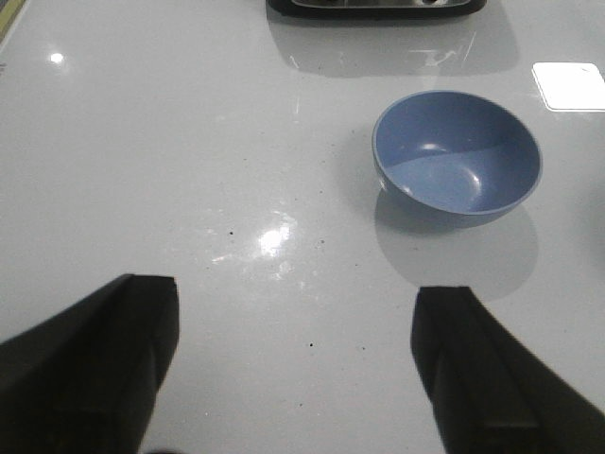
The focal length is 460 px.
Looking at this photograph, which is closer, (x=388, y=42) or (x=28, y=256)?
(x=28, y=256)

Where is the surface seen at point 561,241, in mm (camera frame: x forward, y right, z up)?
(392, 217, -30)

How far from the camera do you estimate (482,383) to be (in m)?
0.08

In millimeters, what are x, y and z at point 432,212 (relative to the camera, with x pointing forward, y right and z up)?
(348, 97, -5)

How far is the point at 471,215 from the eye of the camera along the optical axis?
33.9 cm

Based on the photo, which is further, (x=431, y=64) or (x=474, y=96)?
(x=431, y=64)

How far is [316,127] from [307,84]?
0.210 feet

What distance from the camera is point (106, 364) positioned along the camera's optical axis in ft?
0.26

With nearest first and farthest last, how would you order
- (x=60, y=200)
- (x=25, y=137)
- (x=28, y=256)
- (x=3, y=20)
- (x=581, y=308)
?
(x=581, y=308) → (x=28, y=256) → (x=60, y=200) → (x=25, y=137) → (x=3, y=20)

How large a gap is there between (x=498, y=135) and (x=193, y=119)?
29.2 cm

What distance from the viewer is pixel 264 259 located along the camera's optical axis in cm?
37.9

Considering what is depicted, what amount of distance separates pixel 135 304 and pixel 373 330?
0.27 metres

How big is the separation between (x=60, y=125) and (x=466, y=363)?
481 millimetres

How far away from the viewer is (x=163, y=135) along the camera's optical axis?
1.503 ft

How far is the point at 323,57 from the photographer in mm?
530

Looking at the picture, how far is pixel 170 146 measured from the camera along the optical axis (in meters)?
0.45

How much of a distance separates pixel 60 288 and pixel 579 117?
50.8 centimetres

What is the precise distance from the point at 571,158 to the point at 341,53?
26.3 cm

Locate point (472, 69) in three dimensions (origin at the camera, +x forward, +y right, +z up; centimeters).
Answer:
(52.0, 18.8, 15.2)

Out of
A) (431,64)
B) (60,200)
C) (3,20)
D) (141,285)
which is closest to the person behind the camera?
(141,285)

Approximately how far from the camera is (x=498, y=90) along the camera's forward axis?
50.0 cm

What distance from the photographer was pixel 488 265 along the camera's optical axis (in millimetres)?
378

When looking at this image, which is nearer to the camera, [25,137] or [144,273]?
[144,273]
